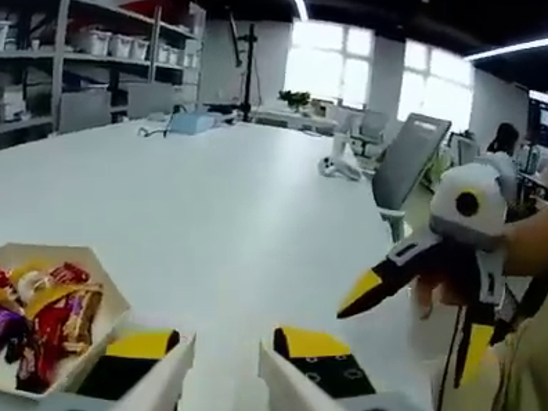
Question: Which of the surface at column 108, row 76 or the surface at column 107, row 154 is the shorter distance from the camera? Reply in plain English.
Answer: Measured from the camera, the closer of the surface at column 108, row 76 and the surface at column 107, row 154 is the surface at column 107, row 154.

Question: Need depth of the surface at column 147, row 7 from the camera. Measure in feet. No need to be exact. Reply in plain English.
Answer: The camera sees the surface at column 147, row 7 at a depth of 10 ft.

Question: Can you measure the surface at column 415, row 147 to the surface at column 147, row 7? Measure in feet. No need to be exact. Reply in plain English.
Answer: Taking depth into account, the surface at column 415, row 147 and the surface at column 147, row 7 are 13 ft apart.

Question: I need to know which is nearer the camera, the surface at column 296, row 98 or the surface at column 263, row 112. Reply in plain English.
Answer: When the surface at column 296, row 98 and the surface at column 263, row 112 are compared by distance to the camera, the closer is the surface at column 263, row 112.

